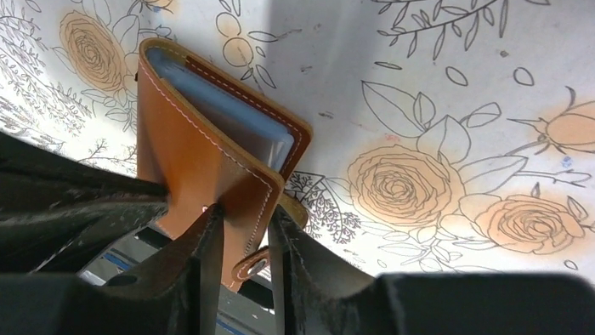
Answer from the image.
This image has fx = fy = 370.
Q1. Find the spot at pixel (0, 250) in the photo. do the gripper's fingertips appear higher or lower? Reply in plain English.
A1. In the photo, the gripper's fingertips appear higher than the spot at pixel (0, 250).

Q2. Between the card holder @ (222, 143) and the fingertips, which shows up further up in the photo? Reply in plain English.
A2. In the photo, the card holder @ (222, 143) appears further up.

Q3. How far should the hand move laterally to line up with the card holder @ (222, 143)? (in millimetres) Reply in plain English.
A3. Laterally, the card holder @ (222, 143) lies away from the gripper tips by 8mm to the left.

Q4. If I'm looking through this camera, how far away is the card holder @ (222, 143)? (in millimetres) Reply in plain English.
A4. The camera's distance to the card holder @ (222, 143) comes out to 126mm.

